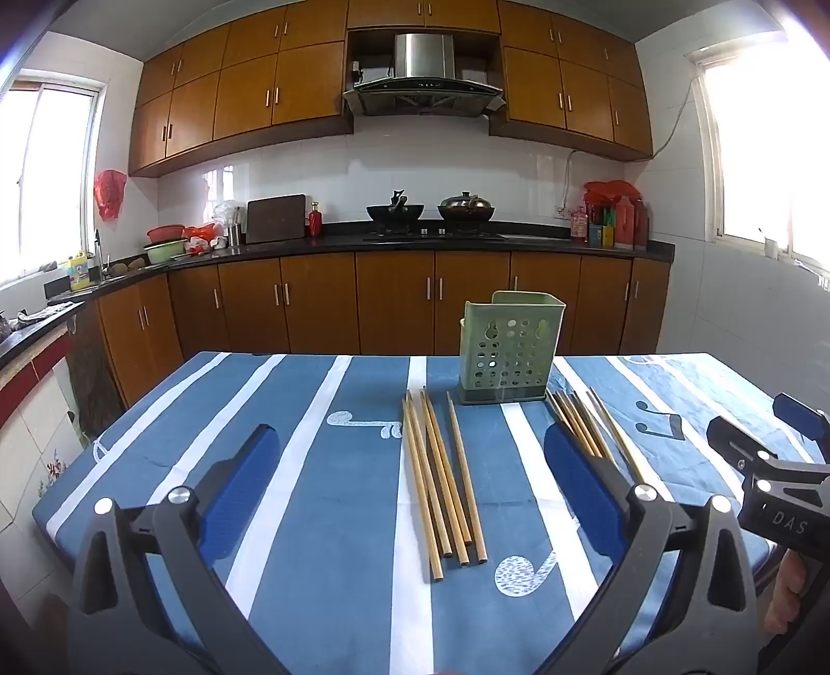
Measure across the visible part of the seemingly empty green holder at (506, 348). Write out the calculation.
Real size ~ 15.8 cm
Opposite edges: (507, 402), (514, 290)
Size in the image = sqrt((514 - 507)**2 + (402 - 290)**2) = 112 px
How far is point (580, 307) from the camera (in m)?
1.597
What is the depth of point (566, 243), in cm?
164.0
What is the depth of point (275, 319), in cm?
154.2
